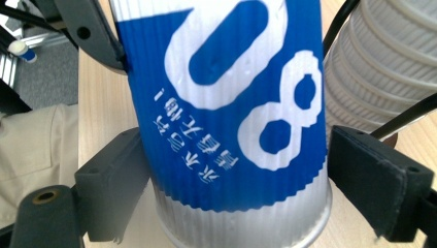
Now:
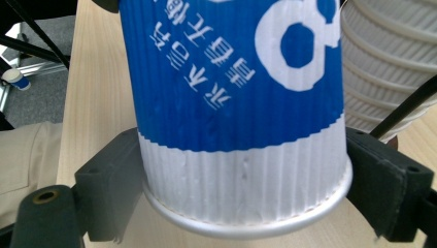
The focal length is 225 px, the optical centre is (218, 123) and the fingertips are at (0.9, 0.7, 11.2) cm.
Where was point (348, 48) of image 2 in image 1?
[353, 57]
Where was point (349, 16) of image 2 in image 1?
[357, 25]
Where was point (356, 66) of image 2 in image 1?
[360, 77]
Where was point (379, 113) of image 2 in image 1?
[379, 118]
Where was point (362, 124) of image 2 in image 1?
[362, 126]
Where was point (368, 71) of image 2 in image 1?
[370, 83]
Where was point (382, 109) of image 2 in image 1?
[382, 115]
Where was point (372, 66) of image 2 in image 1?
[375, 78]
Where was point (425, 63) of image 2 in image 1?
[425, 81]
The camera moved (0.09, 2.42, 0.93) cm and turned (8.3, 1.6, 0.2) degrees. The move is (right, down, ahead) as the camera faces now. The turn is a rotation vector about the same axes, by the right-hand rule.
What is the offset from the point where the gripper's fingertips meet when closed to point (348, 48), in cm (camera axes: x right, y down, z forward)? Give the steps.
Same point in image 1: (353, 57)
Lens distortion: small
Without the rotation = (353, 57) rotated by (-8.3, -1.6, -0.2) degrees = (340, 92)
Parallax in y = 92 - 48 = 44 px
Pixels from centre = 92 - 123 = -31 px
Depth = (focal length * move down - pixels from centre * move ahead) / parallax = (225 * 2.42 - (-31) * 0.93) / 44 = (544.5 - (-28.83)) / 44 = 573.33 / 44 = 13.0 cm
Right of the camera = (x - centre x) * depth / focal length = (348 - 218) * 13.0 / 225 = 7.5 cm
Down from the camera = (y - centre y) * depth / focal length = (48 - 123) * 13.0 / 225 = -4.3 cm
From the fingertips = (right, down, depth) - fingertips = (7.5, -4.3, 13.0) - (0.9, 0.7, 11.2) = (6.6, -5.0, 1.8) cm
Between the fingers? no
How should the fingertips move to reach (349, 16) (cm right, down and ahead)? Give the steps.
Same point in image 1: (357, 25)
Lens distortion: small
Without the rotation = (357, 25) rotated by (-8.3, -1.6, -0.2) degrees = (342, 63)
Parallax in y = 63 - 16 = 47 px
Pixels from centre = 63 - 123 = -60 px
Depth = (focal length * move down - pixels from centre * move ahead) / parallax = (225 * 2.42 - (-60) * 0.93) / 47 = (544.5 - (-55.8)) / 47 = 600.3 / 47 = 12.8 cm
Right of the camera ≈ 7.6 cm
Down from the camera ≈ -6.2 cm
From the fingertips = (right, down, depth) - fingertips = (7.6, -6.2, 12.8) - (0.9, 0.7, 11.2) = (6.7, -6.9, 1.6) cm
Between the fingers? no
